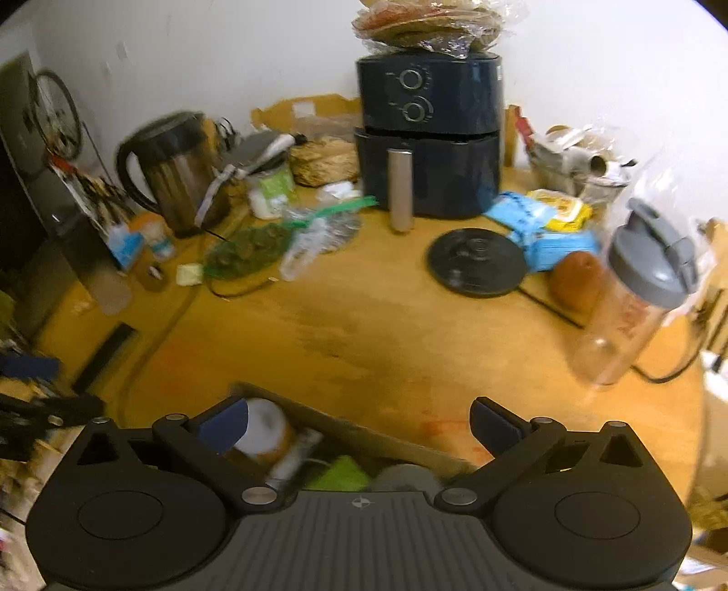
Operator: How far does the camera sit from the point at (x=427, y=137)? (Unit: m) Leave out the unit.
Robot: 0.49
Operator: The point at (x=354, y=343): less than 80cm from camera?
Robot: Yes.
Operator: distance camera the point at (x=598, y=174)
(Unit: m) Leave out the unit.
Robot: 0.37
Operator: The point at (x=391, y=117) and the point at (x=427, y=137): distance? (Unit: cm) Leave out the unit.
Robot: 7
